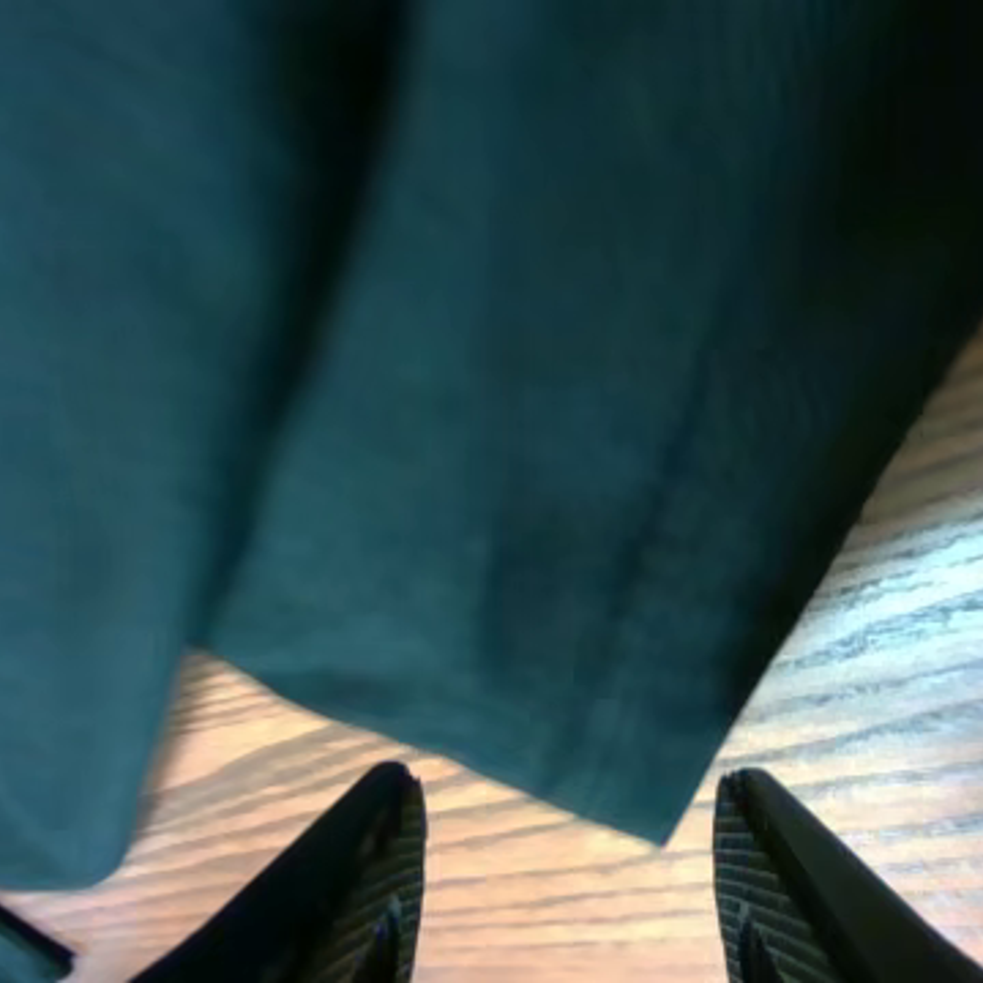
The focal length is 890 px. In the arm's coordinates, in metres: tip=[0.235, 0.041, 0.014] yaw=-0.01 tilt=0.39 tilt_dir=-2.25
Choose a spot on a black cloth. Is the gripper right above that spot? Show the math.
Black cloth: at (359, 339)
Where the gripper would land: (609, 648)
Gap right in the picture: about -0.028 m
Gap up in the picture: about 0.039 m
Picture right, in the arm's axes = (cos(yaw), sin(yaw)) = (cos(-0.01), sin(-0.01)) = (1.000, -0.010)
Picture up, in the arm's axes = (-sin(yaw), cos(yaw)) = (0.010, 1.000)
Move = gap right * picture right + gap up * picture up = -0.028 * (1.000, -0.010) + 0.039 * (0.010, 1.000) = (-0.028, 0.039) m
Goal = tip + move = (0.235, 0.041) + (-0.028, 0.039) = (0.207, 0.080) m
Length of the move = sqrt((-0.028)^2 + 0.039^2) = 0.048 m
Lined up (within 0.02 m)? 0.048 >= 0.02, so no
